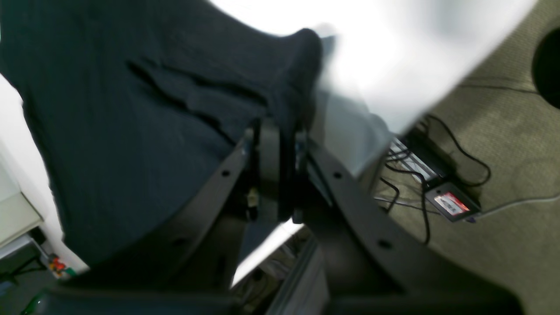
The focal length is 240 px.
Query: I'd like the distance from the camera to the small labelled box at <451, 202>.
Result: The depth is 73.7 cm.
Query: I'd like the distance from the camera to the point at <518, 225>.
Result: The depth is 74.1 cm.
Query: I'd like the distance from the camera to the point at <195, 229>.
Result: The depth is 6.0 cm.
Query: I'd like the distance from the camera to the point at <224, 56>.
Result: The depth is 14.7 cm.
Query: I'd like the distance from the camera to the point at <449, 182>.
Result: The depth is 71.7 cm.
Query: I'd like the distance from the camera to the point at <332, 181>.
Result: The depth is 8.0 cm.
